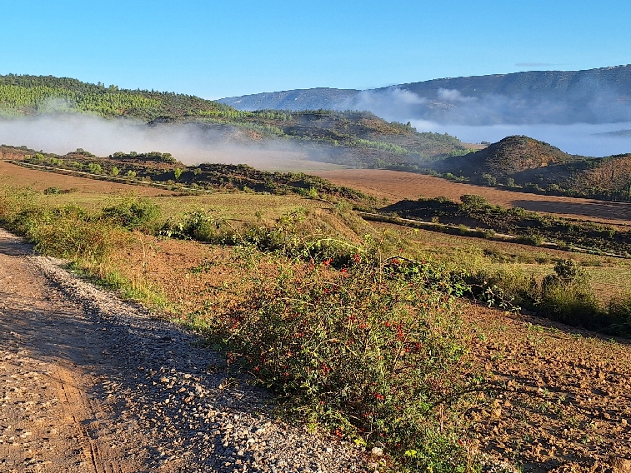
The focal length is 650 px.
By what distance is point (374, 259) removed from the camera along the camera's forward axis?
7073 mm

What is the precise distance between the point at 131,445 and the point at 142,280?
9773 millimetres

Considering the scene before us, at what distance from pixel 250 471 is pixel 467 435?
3.94 meters

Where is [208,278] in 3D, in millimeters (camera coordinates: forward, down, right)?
(16577, 1049, -2682)

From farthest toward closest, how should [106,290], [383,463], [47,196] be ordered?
[47,196] > [106,290] > [383,463]

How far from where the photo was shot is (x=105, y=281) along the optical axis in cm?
1455

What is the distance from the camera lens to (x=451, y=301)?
22.1ft

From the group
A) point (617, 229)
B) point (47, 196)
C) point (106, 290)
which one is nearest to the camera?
point (106, 290)

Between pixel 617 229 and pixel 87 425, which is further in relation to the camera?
pixel 617 229

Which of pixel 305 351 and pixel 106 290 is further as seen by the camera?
pixel 106 290

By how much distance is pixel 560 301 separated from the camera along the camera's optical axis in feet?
70.9

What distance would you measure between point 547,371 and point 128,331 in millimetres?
8099

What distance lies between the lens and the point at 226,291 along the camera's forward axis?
823cm

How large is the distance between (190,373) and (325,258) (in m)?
2.09

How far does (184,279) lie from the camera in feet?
54.0

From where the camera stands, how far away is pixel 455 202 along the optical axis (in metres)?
69.5

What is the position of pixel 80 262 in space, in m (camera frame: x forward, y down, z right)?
(17.24, 0.67, -6.14)

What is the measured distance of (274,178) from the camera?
74474 millimetres

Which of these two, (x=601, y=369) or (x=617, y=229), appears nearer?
(x=601, y=369)

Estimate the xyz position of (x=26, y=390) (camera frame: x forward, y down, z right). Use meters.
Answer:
(7.10, 1.64, -3.08)

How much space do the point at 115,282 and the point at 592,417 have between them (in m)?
9.62

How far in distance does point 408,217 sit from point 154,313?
55358 millimetres

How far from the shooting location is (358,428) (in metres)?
6.47
